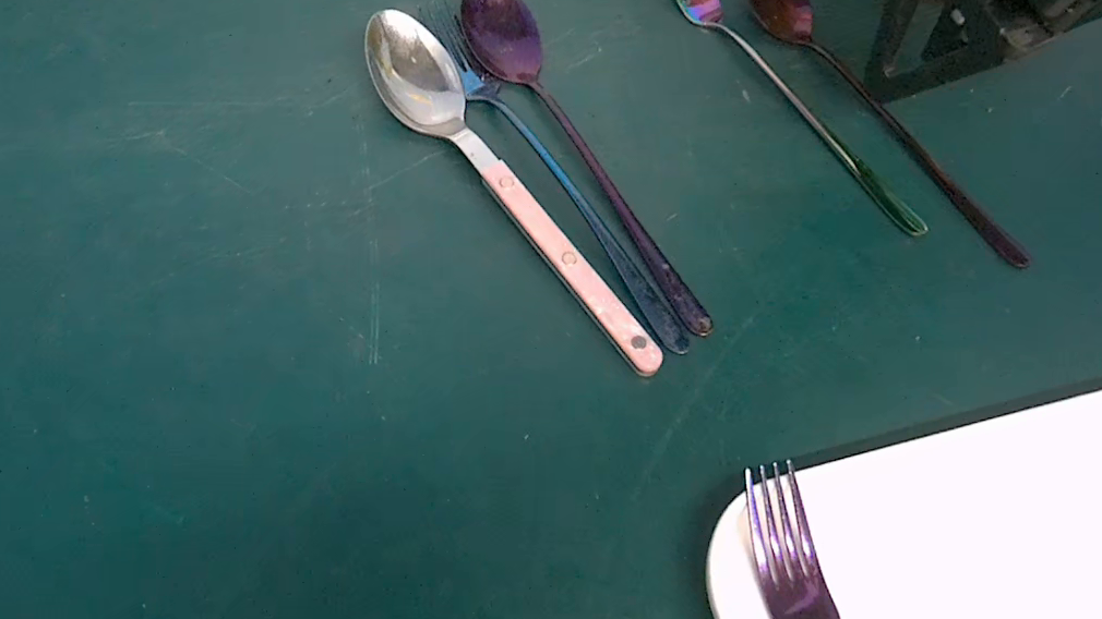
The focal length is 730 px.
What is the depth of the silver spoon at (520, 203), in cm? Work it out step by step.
True size ≈ 19.8 cm
Edge pixels: (369, 22), (658, 367)
Apparent size = sqrt((658 - 369)^2 + (367 - 22)^2) = 450 px
Distance = focal length * true size / apparent size = 730 * 19.8 / 450 = 32.1 cm
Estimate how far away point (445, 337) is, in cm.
29.7
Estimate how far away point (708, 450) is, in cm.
27.9
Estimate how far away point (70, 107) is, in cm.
34.6
